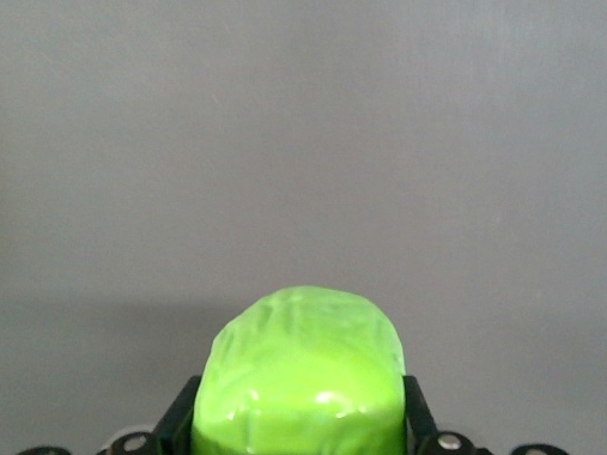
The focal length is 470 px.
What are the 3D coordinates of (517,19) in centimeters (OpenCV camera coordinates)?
(19.1, -18.5, 40.6)

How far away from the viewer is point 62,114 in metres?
0.452

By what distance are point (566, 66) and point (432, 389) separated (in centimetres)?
33.2

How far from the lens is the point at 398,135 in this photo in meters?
0.429

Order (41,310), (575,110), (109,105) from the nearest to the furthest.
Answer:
(575,110) → (109,105) → (41,310)

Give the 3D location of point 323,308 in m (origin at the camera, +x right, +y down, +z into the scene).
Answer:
(0.007, 0.029, 0.167)

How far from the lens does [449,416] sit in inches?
18.26

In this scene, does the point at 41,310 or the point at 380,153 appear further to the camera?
the point at 41,310

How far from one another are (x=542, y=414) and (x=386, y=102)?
0.351 metres

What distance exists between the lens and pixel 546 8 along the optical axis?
403mm

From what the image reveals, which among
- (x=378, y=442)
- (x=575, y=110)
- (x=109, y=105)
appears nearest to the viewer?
(x=378, y=442)

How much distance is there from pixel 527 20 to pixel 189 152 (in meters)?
0.330

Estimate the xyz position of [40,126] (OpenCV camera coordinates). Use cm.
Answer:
(-25.3, -9.7, 45.6)

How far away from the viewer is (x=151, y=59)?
438mm

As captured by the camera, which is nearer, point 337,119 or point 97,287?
point 337,119

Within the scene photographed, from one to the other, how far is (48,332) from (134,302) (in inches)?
3.94

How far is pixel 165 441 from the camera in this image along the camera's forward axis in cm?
12.2

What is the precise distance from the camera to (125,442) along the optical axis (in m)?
0.116

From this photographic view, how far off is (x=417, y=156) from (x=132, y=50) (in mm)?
282

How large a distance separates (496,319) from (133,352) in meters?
0.369

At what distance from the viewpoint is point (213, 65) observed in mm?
434

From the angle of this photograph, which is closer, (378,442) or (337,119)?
(378,442)

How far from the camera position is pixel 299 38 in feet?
1.393
